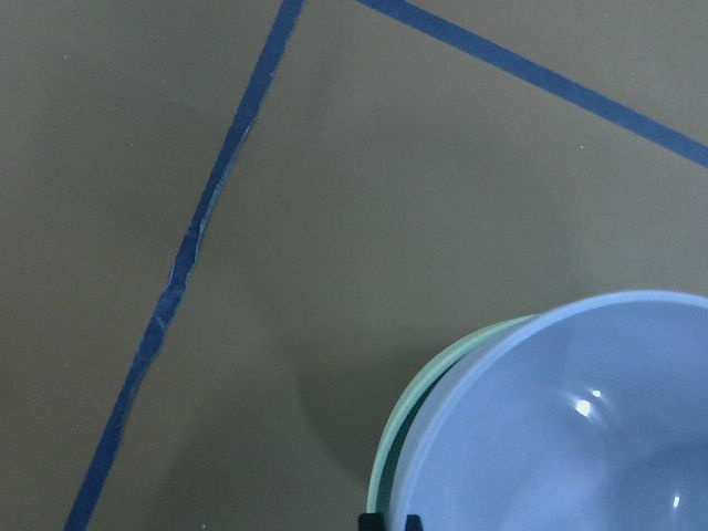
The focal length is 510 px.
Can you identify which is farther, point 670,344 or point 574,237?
point 574,237

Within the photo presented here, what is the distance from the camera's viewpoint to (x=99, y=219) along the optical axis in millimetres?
235

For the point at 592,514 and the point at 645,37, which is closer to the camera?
the point at 592,514

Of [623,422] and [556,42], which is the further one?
[556,42]

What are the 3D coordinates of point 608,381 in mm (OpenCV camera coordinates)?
(100, 45, 202)

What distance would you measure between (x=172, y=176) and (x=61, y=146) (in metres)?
0.051

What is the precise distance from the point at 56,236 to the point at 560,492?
245 mm

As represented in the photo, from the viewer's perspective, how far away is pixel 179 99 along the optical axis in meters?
0.235

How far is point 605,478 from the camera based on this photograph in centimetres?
20.8

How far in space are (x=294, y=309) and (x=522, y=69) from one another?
0.159 metres

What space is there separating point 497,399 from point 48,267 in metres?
0.205

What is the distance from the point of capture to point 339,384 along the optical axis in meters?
0.247

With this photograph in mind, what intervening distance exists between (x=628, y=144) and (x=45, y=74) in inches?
10.88

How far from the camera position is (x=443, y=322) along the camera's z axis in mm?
250

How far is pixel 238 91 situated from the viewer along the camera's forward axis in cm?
23.7

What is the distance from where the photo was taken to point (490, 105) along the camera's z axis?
0.808ft

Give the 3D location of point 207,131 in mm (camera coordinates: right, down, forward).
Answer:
(-68, -63, 237)

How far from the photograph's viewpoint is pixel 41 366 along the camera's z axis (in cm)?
23.6

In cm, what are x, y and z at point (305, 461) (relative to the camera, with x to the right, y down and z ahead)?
(-2.3, 9.4, 24.8)

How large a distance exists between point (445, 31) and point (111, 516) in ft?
0.910

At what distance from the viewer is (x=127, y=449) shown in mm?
240
